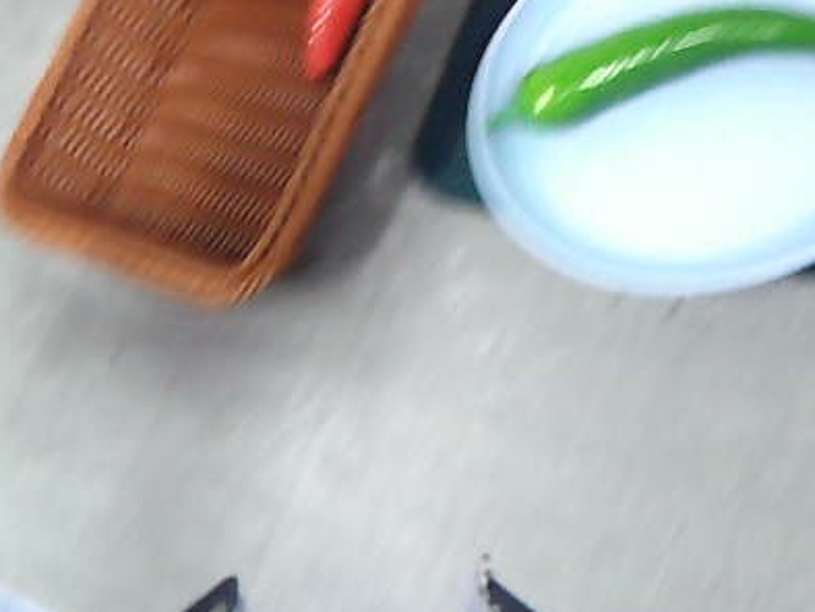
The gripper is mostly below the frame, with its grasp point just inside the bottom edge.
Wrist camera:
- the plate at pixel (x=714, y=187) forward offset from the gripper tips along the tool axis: 30.8 cm.
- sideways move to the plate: Right 15.9 cm.
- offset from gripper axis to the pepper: Right 14.5 cm; up 7.6 cm.
